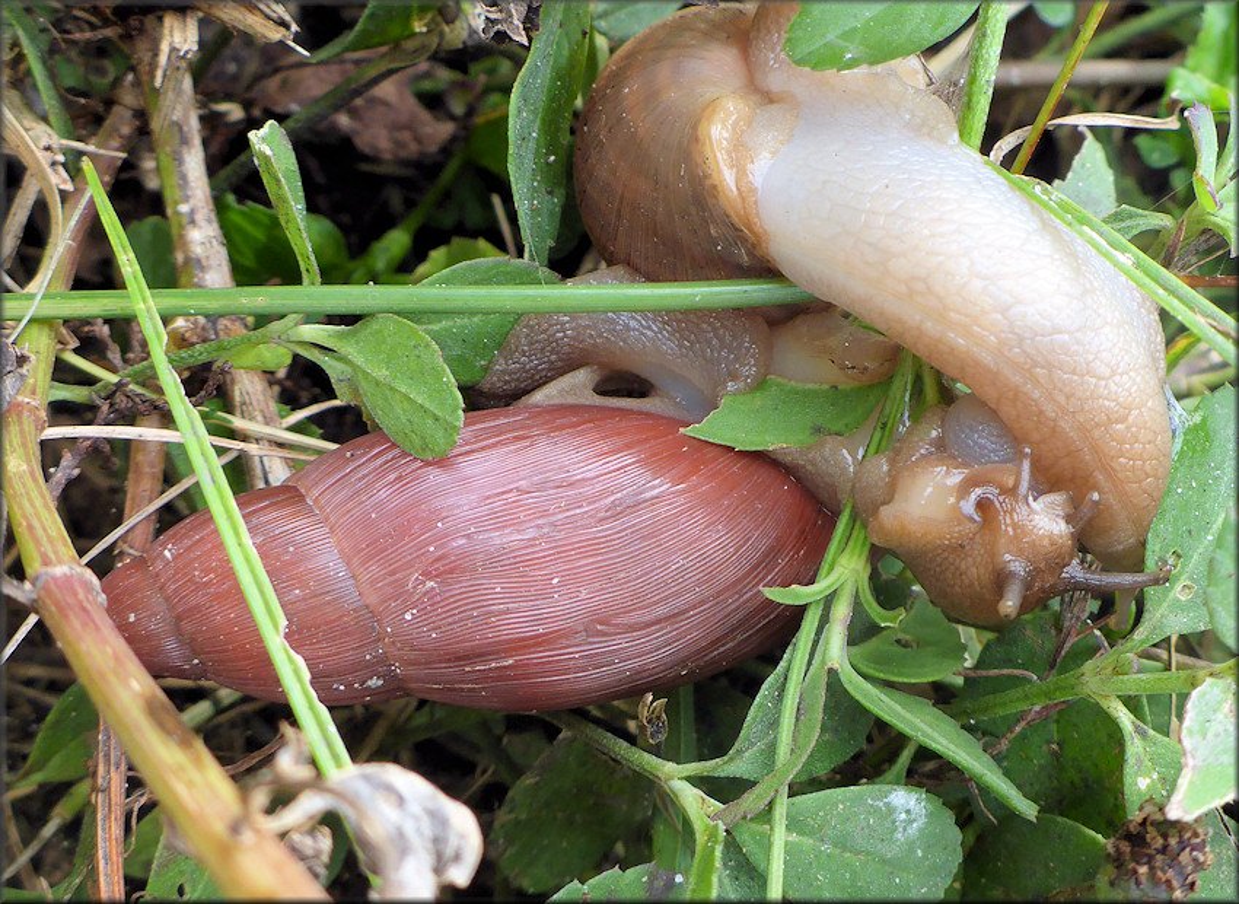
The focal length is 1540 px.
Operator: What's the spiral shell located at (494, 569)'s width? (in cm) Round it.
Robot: 2
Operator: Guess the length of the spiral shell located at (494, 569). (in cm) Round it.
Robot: 5
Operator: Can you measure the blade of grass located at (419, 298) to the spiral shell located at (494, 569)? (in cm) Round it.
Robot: 2
